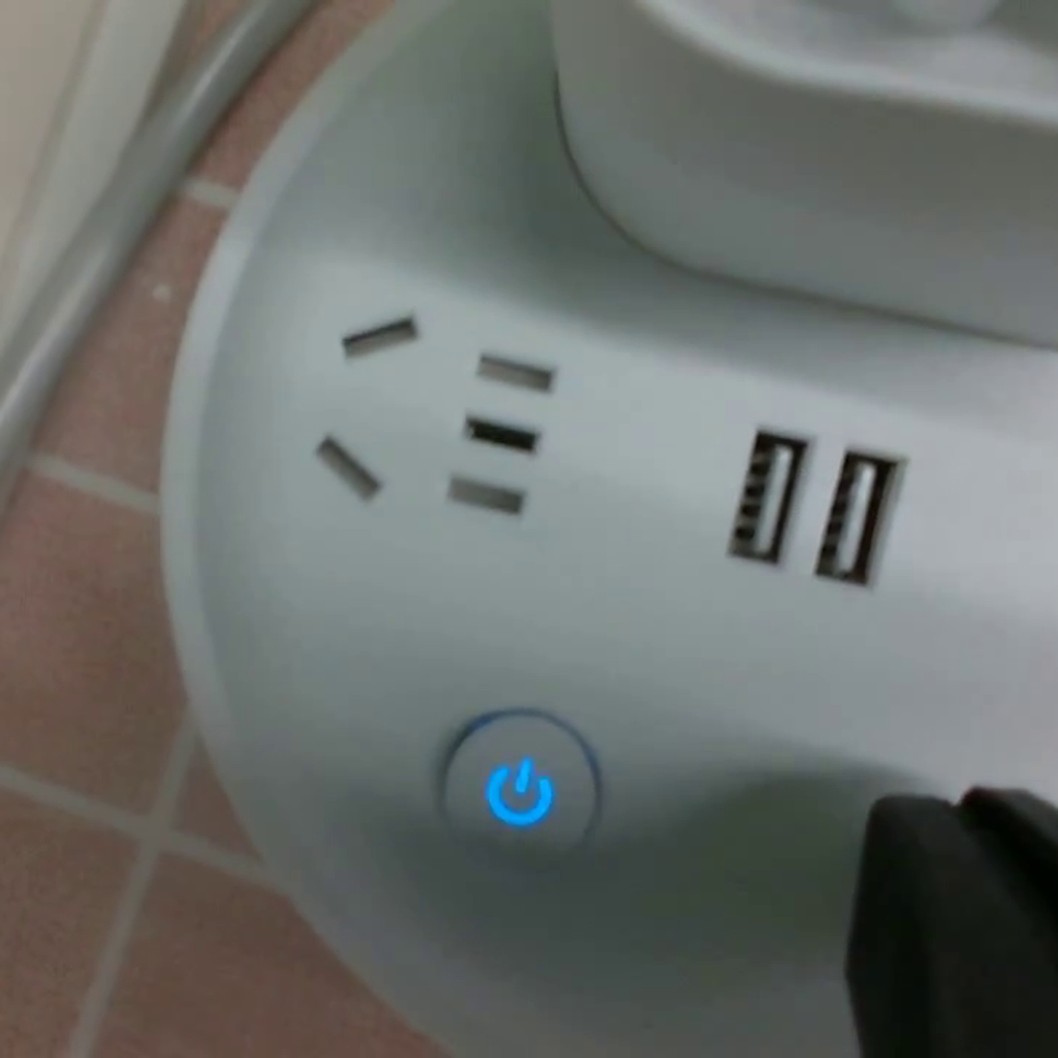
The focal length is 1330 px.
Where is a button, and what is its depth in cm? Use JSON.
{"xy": [523, 776], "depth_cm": 13.0}
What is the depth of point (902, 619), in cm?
12.7
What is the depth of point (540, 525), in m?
0.130
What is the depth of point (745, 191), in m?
0.100
